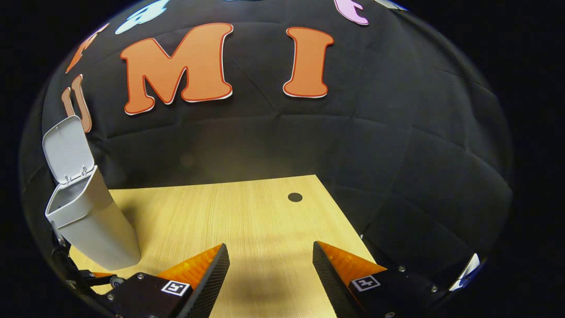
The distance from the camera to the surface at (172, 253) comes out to 13 inches.
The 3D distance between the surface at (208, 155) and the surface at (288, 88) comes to 15 inches.
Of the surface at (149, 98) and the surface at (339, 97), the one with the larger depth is the surface at (339, 97).
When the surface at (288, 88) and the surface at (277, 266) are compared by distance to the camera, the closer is the surface at (277, 266).
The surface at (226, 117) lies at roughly 20 inches from the camera.
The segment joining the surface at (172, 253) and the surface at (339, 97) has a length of 31 inches.
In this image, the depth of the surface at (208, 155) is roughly 22 inches.
